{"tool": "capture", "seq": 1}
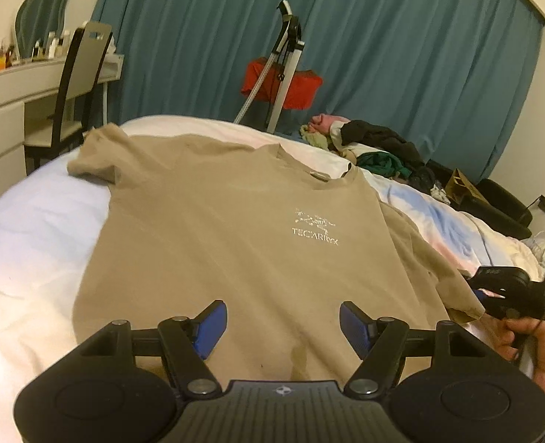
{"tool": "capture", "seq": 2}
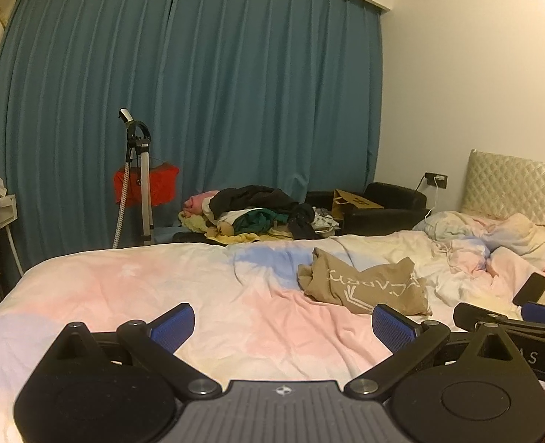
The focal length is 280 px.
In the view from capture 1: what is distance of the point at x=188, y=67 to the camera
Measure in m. 1.6 metres
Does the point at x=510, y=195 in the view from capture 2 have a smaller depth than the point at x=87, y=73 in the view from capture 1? no
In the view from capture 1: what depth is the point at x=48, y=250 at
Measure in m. 0.2 metres
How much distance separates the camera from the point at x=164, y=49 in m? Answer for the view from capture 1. 1.5 metres
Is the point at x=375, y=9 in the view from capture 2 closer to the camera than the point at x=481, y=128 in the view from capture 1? no
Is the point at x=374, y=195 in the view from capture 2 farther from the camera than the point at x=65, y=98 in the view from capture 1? yes
